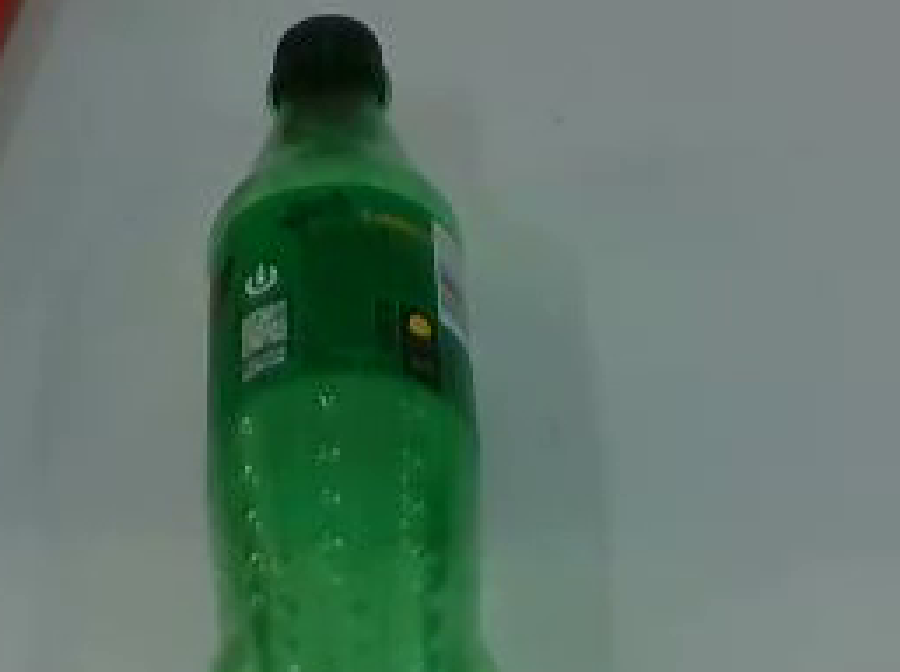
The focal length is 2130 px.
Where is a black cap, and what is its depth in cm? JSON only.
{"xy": [323, 54], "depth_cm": 54.7}
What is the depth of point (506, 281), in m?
0.55
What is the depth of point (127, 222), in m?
0.57
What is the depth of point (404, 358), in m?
0.45
